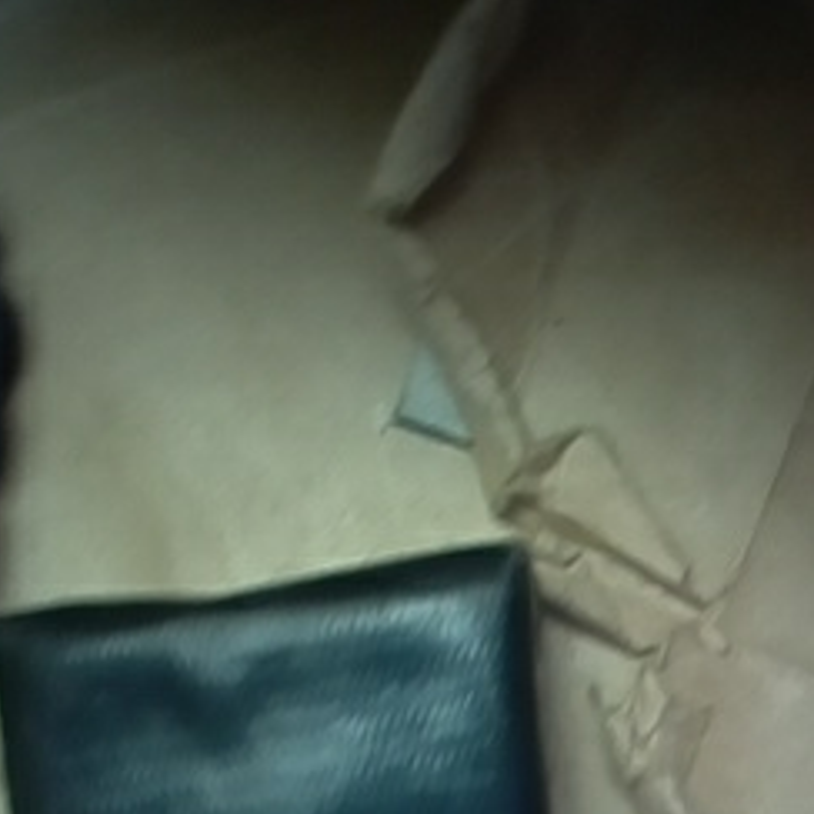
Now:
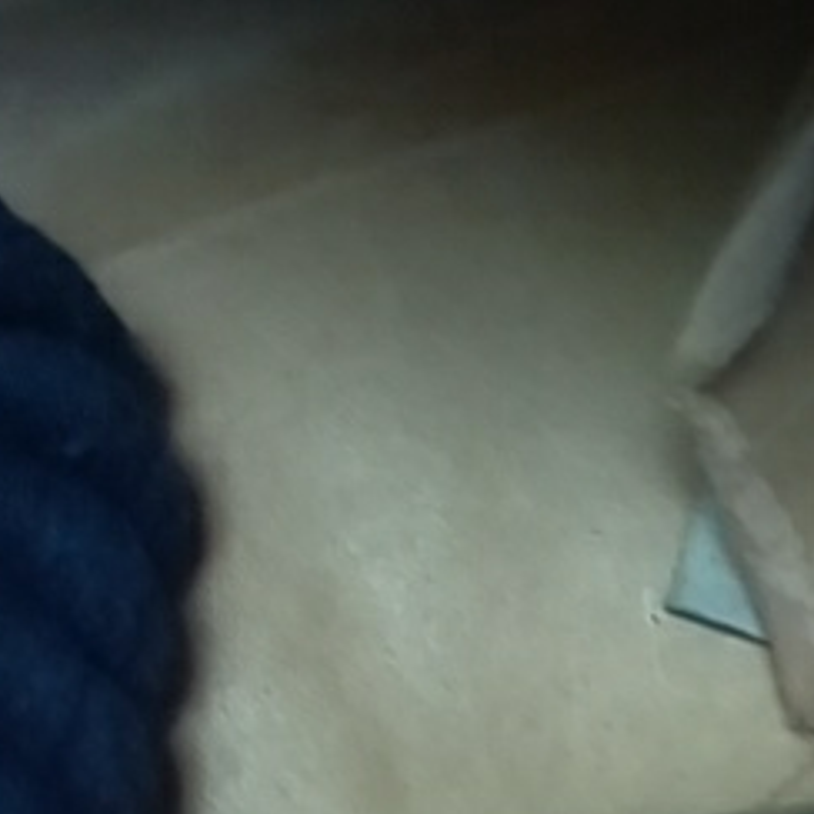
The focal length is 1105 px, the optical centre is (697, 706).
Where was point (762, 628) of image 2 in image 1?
[468, 432]
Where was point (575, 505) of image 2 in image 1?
[320, 334]
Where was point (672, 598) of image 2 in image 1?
[399, 411]
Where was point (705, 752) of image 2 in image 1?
[420, 534]
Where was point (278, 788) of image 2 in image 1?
[67, 554]
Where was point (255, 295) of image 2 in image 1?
[68, 166]
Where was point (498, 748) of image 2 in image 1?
[248, 526]
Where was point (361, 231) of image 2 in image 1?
[156, 117]
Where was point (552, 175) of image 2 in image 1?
[313, 73]
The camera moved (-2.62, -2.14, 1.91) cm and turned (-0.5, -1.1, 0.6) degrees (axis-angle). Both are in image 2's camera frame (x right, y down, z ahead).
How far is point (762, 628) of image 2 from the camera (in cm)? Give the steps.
Same point in image 1: (468, 432)
Lens distortion: small
Corrected for the turn = (468, 432) rotated by (0.5, 1.1, -0.6) degrees = (487, 425)
Shift in x = 487 - 762 = -275 px
Pixels from centre = 487 - 697 = -210 px
Depth = (focal length * move right - pixels from centre * move ahead) / shift = (1105 * (-2.62) - (-210) * 1.91) / (-275) = (-2895.1 - (-401.1)) / (-275) = -2494 / (-275) = 9.1 cm
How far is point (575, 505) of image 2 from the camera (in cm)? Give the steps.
Same point in image 1: (320, 334)
Lens distortion: small
Corrected for the turn = (320, 334) rotated by (0.5, 1.1, -0.6) degrees = (339, 329)
Shift in x = 339 - 575 = -236 px
Pixels from centre = 339 - 697 = -358 px
Depth = (focal length * move right - pixels from centre * move ahead) / shift = (1105 * (-2.62) - (-358) * 1.91) / (-236) = (-2895.1 - (-683.78)) / (-236) = -2211.32 / (-236) = 9.4 cm
